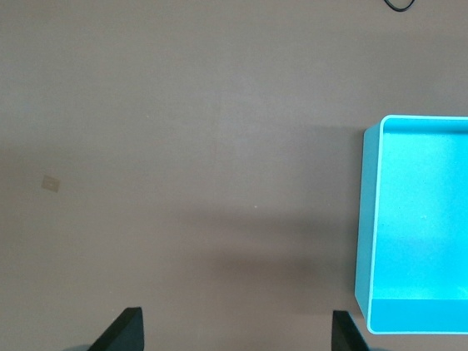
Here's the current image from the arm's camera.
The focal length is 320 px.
Tell me which way, left or right, the TCP should go for the empty bin located at (364, 225).
=> right
Report the distance the empty bin located at (364, 225) lies ahead of the fingertips along the gripper's heading.
=> 0.353 m
